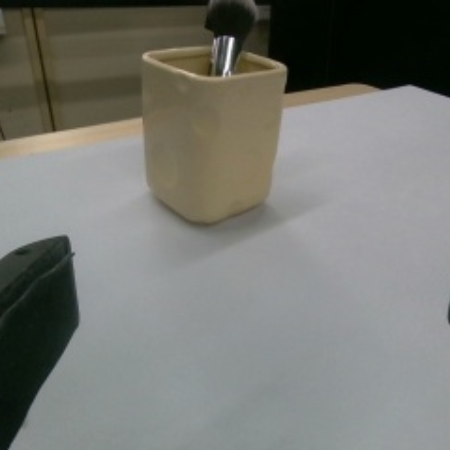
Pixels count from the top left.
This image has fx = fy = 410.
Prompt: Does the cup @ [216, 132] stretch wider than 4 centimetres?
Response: yes

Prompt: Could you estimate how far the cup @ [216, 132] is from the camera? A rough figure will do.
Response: 0.25 metres, roughly.

